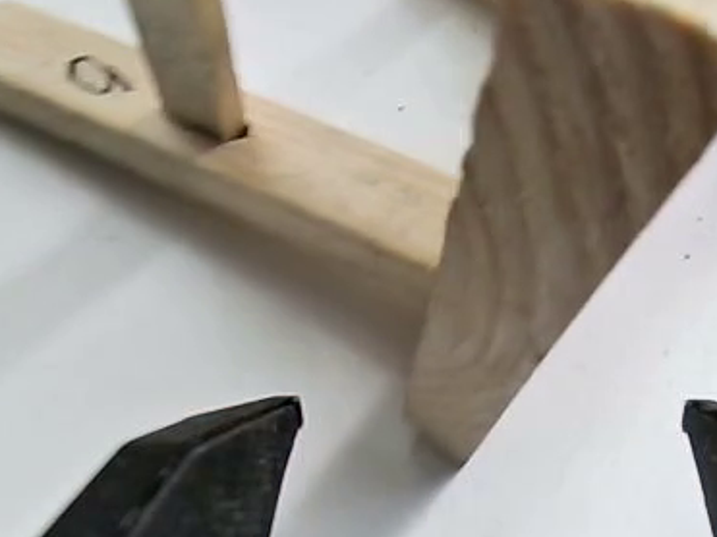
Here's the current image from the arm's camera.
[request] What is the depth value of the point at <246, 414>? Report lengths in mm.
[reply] 86
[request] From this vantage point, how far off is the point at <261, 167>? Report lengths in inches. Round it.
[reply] 8
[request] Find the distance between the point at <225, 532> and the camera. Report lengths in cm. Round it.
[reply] 7
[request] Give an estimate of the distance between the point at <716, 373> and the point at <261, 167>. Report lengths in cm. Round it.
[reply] 17
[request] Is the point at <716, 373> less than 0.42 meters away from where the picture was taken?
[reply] Yes.
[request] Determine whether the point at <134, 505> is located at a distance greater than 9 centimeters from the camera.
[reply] No.
